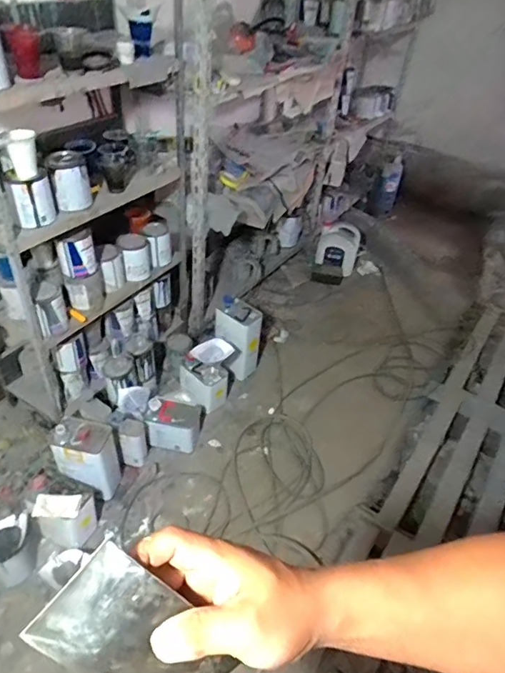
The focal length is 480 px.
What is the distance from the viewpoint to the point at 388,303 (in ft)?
8.122

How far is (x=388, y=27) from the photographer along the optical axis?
234.2cm

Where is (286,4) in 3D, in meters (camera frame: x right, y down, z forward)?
(0.160, -1.556, 2.226)

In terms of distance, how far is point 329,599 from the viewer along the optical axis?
1.039ft

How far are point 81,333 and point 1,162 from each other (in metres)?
0.608

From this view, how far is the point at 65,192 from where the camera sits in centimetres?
130.0

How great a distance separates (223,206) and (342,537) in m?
1.203

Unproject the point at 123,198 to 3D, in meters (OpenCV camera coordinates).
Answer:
(-0.410, -0.438, 1.509)

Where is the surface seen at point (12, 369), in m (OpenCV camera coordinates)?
(-0.875, 0.121, 1.741)

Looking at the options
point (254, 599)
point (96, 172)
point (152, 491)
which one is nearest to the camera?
point (254, 599)

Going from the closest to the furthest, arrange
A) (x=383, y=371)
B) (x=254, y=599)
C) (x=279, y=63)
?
(x=254, y=599) < (x=279, y=63) < (x=383, y=371)

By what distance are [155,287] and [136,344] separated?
0.255 metres

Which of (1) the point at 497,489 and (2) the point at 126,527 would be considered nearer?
(2) the point at 126,527

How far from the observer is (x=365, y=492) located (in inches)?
64.03

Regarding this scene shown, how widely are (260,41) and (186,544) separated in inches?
69.55

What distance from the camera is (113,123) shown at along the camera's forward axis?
1609mm

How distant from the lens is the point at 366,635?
0.320 meters

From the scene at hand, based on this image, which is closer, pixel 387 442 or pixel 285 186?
pixel 387 442

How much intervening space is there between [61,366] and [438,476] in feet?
4.766

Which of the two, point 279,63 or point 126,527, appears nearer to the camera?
point 126,527

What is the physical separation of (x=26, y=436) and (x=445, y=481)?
156.2 centimetres

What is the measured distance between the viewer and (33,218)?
125.1 cm

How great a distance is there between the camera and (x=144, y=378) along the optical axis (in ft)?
5.850
